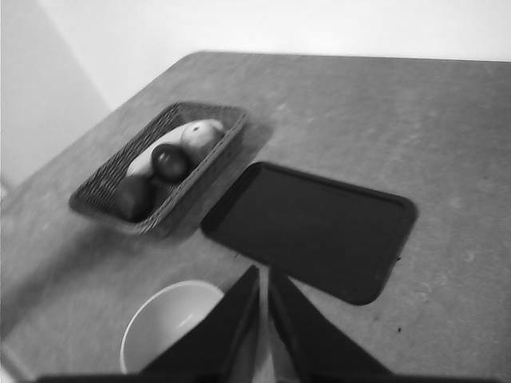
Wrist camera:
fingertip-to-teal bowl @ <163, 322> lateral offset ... left by 11 cm
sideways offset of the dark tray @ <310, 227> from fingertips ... right by 7 cm
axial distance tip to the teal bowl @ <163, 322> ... 22 cm
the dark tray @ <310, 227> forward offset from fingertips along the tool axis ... 32 cm
